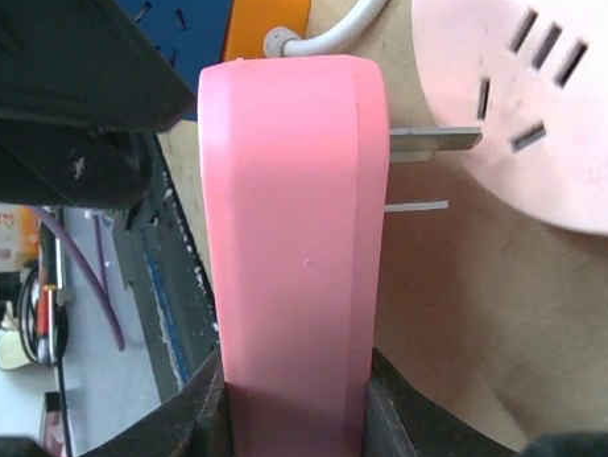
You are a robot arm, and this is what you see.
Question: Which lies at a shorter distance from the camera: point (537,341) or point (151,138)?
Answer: Point (537,341).

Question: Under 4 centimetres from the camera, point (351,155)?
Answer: No.

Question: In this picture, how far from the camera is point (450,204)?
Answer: 16.1 centimetres.

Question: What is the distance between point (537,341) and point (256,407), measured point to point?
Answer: 7.1 centimetres.

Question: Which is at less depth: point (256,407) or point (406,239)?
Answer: Point (256,407).

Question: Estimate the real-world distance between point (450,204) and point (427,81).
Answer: 4.6 centimetres.

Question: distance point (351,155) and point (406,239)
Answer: 9.2 centimetres.

